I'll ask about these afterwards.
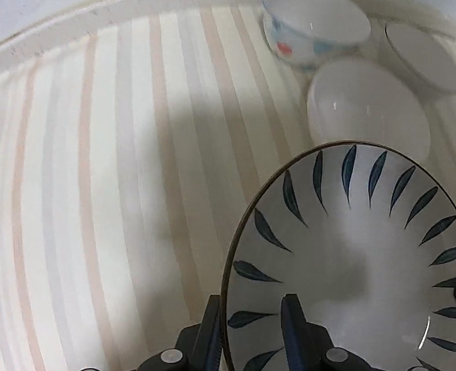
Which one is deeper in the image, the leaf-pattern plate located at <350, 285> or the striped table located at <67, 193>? the striped table
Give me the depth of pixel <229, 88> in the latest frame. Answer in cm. about 28.7 centimeters
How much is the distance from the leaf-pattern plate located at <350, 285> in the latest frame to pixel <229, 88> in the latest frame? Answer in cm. about 22.4 centimeters
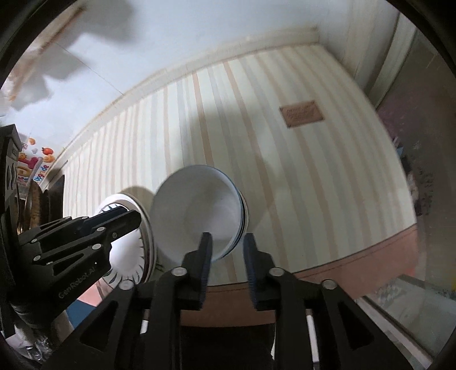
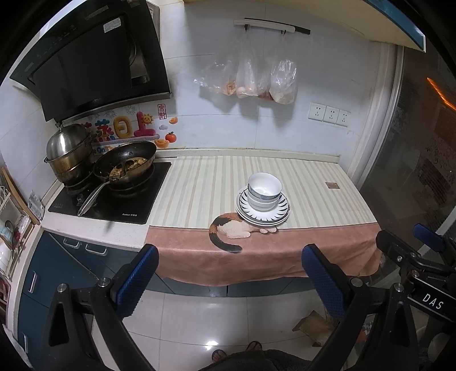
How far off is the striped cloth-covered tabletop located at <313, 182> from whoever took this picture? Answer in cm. about 78.9 centimeters
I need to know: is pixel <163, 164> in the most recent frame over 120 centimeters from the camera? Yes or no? no
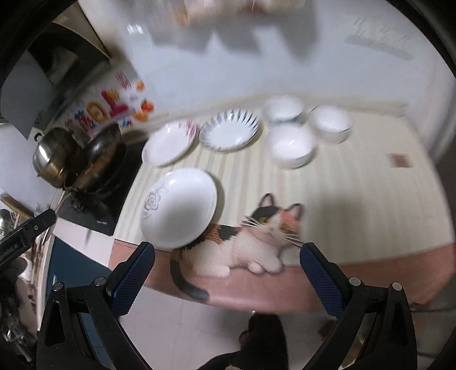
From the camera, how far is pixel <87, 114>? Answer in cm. about 60.6 centimeters
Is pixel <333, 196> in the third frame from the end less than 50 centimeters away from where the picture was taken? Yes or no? yes
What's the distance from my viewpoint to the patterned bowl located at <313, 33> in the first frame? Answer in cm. about 24.8 centimeters
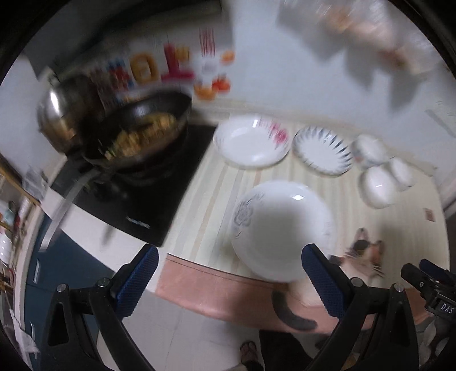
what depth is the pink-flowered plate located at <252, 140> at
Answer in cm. about 49.8 centimeters
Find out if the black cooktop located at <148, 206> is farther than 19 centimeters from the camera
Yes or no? yes
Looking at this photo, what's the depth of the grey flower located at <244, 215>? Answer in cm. about 37.3 centimeters
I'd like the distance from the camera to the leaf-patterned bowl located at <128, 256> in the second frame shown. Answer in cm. about 28.1 centimeters
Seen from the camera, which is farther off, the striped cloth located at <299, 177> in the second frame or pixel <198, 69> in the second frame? pixel <198, 69> in the second frame
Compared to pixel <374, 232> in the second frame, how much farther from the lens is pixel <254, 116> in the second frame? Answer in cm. about 9.2 centimeters
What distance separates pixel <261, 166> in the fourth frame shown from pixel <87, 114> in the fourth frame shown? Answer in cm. about 87.5 centimeters
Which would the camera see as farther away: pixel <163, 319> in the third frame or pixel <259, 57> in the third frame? pixel <163, 319> in the third frame
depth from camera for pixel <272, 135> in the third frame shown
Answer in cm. about 85.9 centimeters
